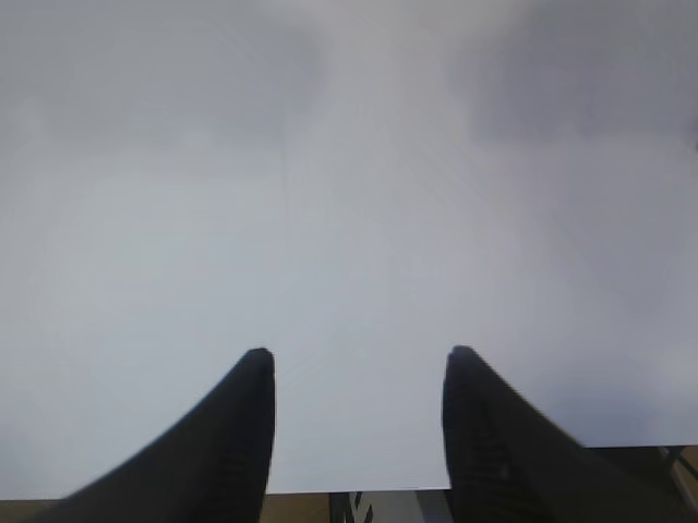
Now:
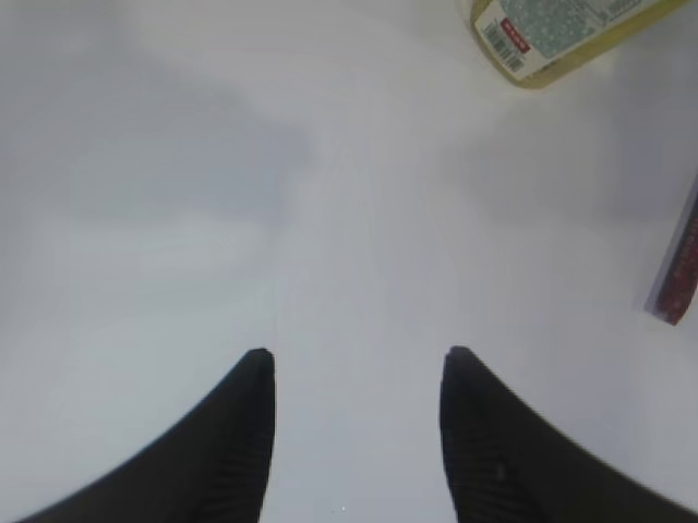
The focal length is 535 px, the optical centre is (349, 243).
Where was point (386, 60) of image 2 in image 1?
out of view
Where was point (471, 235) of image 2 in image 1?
[504, 61]
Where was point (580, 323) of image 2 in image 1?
[618, 163]
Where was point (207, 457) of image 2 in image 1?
on the gripper
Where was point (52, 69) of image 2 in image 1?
out of view
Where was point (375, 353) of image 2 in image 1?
[391, 195]
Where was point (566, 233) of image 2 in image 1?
[613, 59]
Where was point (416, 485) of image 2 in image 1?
[430, 328]
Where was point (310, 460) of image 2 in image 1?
[323, 303]
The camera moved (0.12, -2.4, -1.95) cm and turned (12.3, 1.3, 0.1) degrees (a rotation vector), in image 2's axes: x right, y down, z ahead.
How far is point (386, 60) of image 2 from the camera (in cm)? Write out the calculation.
Match in image 1: out of view, so can't triangulate
Estimated depth ≈ 26.5 cm
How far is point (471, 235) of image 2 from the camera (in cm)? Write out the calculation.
Match in image 1: (504, 61)
Lens distortion: small
Corrected for the turn = (504, 61) rotated by (-12.3, -1.3, -0.1) degrees = (484, 183)
Disparity in y = 183 − 235 = -52 px
Pixels from centre = 183 − 243 = -60 px
Depth = (focal length × move down − pixels from centre × move ahead) ÷ disparity = (535 × (-2.4) − (-60) × (-1.95)) ÷ (-52) = (-1284 − 117) ÷ (-52) = -1401 ÷ (-52) = 26.9 cm
